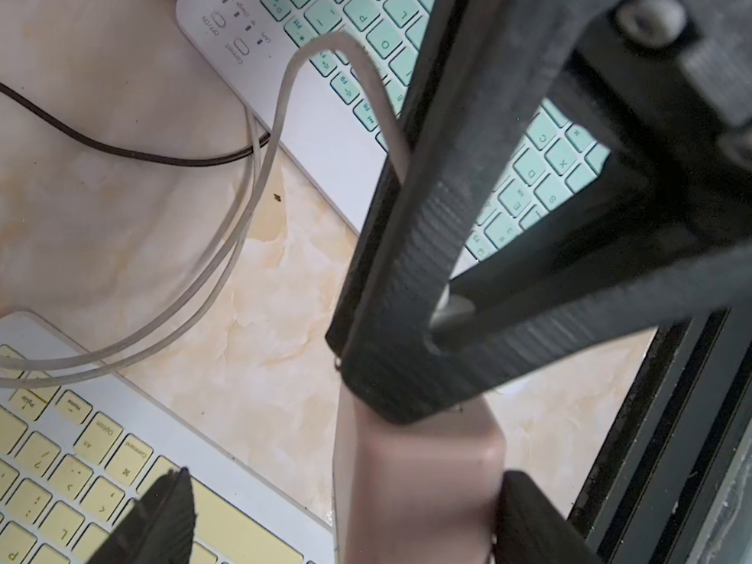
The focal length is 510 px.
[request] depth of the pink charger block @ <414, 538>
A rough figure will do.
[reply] It's 3 in away.
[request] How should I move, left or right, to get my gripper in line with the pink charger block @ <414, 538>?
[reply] Confirmed: right.
